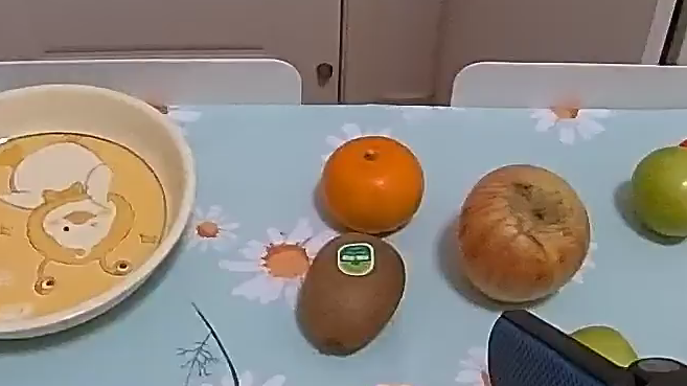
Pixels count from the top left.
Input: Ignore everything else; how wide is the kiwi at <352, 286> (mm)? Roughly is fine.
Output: 48
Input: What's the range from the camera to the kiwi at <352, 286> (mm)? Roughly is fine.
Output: 378
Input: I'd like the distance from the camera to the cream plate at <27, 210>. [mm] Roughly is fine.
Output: 467
